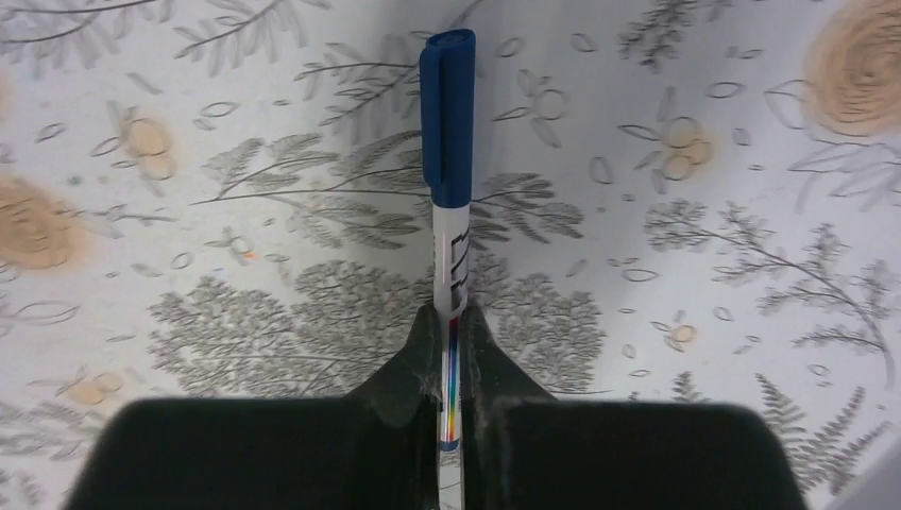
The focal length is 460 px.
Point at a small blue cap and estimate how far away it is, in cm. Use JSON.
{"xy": [448, 53], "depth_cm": 10.4}
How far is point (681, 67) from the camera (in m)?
0.12
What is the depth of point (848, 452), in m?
0.20
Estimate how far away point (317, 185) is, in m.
0.13
